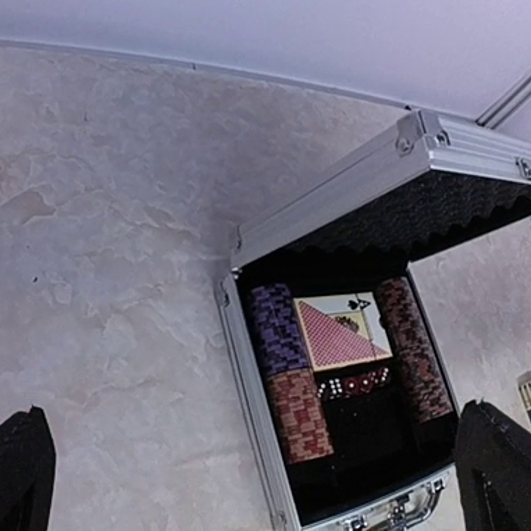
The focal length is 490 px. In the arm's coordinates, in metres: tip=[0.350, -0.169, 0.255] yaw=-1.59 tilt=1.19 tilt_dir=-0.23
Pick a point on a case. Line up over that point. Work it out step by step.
Case: at (360, 460)
Spot straight below the gripper: (80, 495)
Error right in the picture ≈ 0.222 m
Error up in the picture ≈ 0.036 m
Picture right, in the arm's axes = (cos(yaw), sin(yaw)) = (cos(-1.59), sin(-1.59)) = (-0.019, -1.000)
Picture up, in the arm's axes = (-sin(yaw), cos(yaw)) = (1.000, -0.019)
Move = error right · picture right + error up · picture up = 0.222 · (-0.019, -1.000) + 0.036 · (1.000, -0.019) = (0.032, -0.223) m
New position = tip + move = (0.350, -0.169) + (0.032, -0.223) = (0.382, -0.392) m
Distance to move = √(0.032² + (-0.223)²) = 0.225 m
Lined up before moving (within 0.02 m)? 0.225 ≥ 0.02, so no
